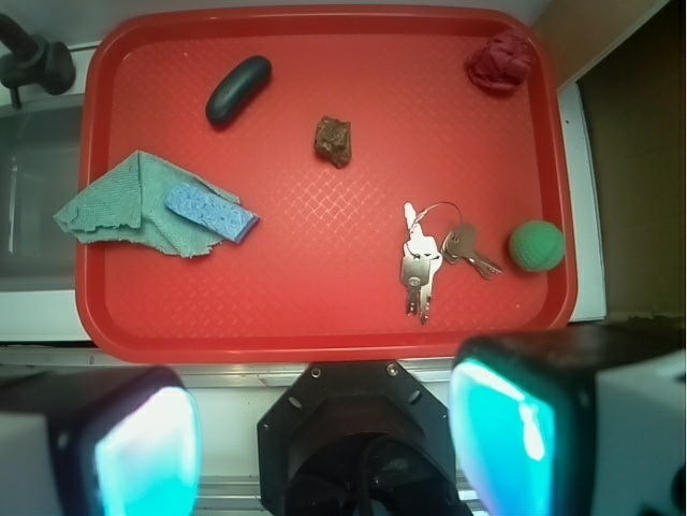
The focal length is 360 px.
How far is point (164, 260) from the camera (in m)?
0.290
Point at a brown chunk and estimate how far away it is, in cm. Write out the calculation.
Position in the image: (333, 137)
Opposite edges: (333, 118), (333, 163)
Apparent size = 163 - 118 = 45 px
Real size ≈ 3.5 cm
Depth = focal length * real size / apparent size = 360 * 3.5 / 45 = 28.0 cm
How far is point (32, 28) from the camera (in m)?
0.284
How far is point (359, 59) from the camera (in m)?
0.308
